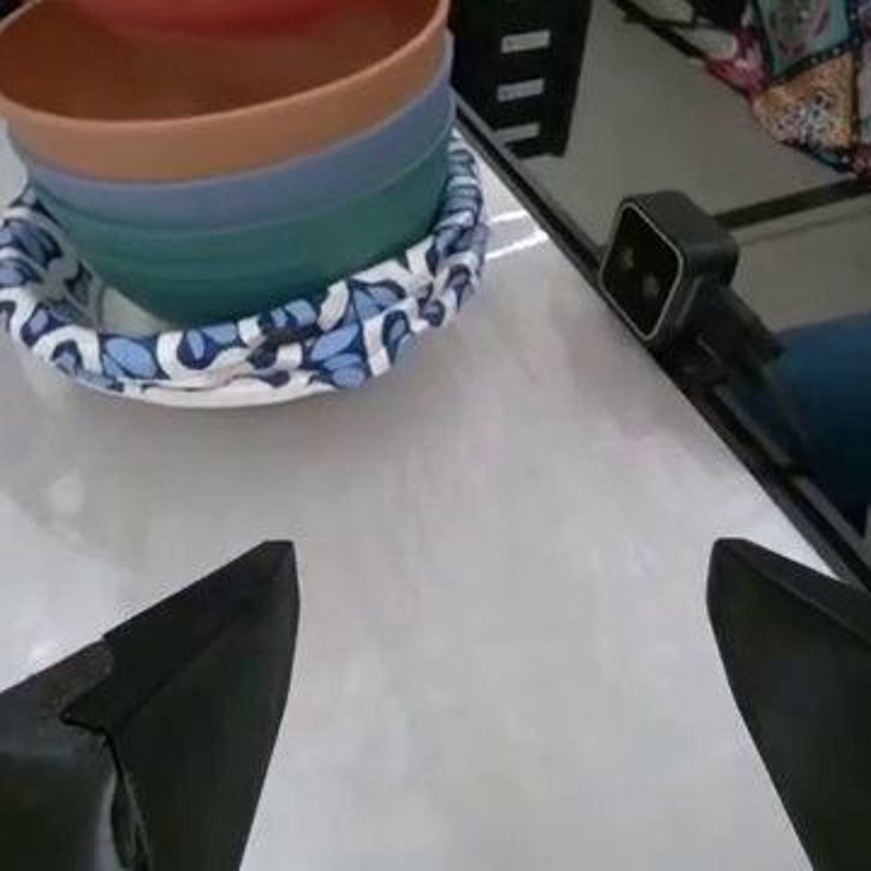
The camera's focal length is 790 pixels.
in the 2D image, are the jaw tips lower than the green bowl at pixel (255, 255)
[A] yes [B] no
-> [A] yes
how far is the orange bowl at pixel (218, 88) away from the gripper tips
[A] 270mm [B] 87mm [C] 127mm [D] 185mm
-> [A] 270mm
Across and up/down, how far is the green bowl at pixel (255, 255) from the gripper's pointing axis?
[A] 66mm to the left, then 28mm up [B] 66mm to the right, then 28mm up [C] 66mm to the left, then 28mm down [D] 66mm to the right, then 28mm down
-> [A] 66mm to the left, then 28mm up
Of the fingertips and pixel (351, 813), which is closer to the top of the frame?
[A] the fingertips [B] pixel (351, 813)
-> [A] the fingertips
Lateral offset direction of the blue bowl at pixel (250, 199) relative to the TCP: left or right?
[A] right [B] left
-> [B] left
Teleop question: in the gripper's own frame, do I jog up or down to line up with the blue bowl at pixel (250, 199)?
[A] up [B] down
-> [A] up
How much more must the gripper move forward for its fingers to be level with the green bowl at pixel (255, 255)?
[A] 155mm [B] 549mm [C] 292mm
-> [A] 155mm
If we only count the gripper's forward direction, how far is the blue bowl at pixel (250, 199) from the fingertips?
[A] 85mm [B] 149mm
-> [B] 149mm
